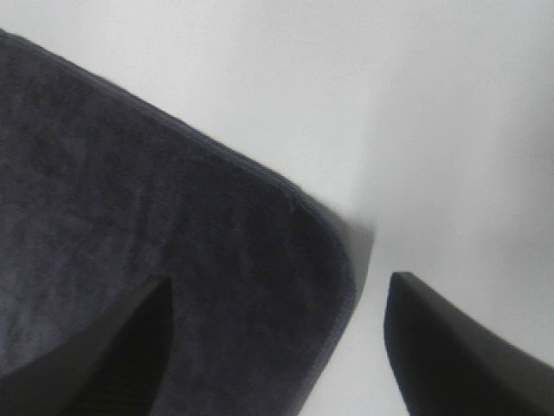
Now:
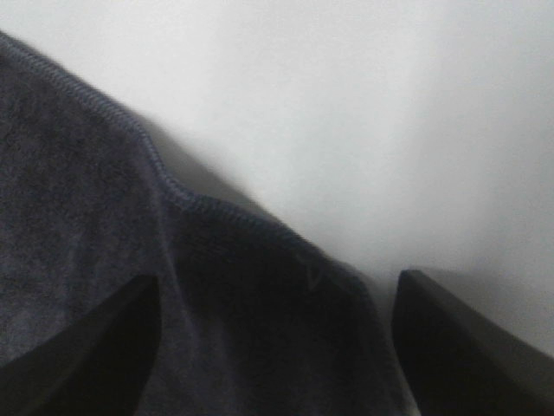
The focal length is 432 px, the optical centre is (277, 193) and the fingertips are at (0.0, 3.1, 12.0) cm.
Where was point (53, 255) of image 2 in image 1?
[125, 202]
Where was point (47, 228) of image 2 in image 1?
[120, 186]
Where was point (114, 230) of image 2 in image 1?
[162, 183]
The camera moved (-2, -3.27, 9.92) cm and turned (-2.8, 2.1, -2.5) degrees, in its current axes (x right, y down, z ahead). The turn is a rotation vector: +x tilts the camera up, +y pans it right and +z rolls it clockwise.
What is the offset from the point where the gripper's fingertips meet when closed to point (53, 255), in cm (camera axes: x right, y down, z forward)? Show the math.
Match in image 1: (125, 202)
Lens distortion: small
Corrected for the turn = (125, 202) rotated by (2.8, -2.1, 2.5) degrees = (107, 174)
Parallax in y = 174 − 255 = -81 px
Pixels from centre = 174 − 193 = -19 px
Depth = (focal length × move down − pixels from centre × move ahead) / parallax = (432 × (-3.27) − (-19) × 9.92) / (-81) = (-1412.64 − (-188.48)) / (-81) = -1224.16 / (-81) = 15.1 cm
Right of the camera = (x − centre x) × depth / focal length = (53 − 277) × 15.1 / 432 = -7.8 cm
Down from the camera = (y − centre y) × depth / focal length = (255 − 193) × 15.1 / 432 = 2.2 cm
Offset = (right, down, depth) − fingertips = (-7.8, 2.2, 15.1) − (0.0, 3.1, 12.0) = (-7.8, -0.9, 3.1) cm
If I closed now, would that point be between the fingertips? no
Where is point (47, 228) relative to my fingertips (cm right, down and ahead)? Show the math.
Match in image 1: (120, 186)
Lens distortion: small
Corrected for the turn = (120, 186) rotated by (2.8, -2.1, 2.5) degrees = (102, 157)
Parallax in y = 157 − 228 = -71 px
Pixels from centre = 157 − 193 = -36 px
Depth = (focal length × move down − pixels from centre × move ahead) / parallax = (432 × (-3.27) − (-36) × 9.92) / (-71) = (-1412.64 − (-357.12)) / (-71) = -1055.52 / (-71) = 14.9 cm
Right of the camera = (x − centre x) × depth / focal length = (47 − 277) × 14.9 / 432 = -7.9 cm
Down from the camera = (y − centre y) × depth / focal length = (228 − 193) × 14.9 / 432 = 1.2 cm
Offset = (right, down, depth) − fingertips = (-7.9, 1.2, 14.9) − (0.0, 3.1, 12.0) = (-7.9, -1.9, 2.9) cm
If I closed now, would that point be between the fingertips? no
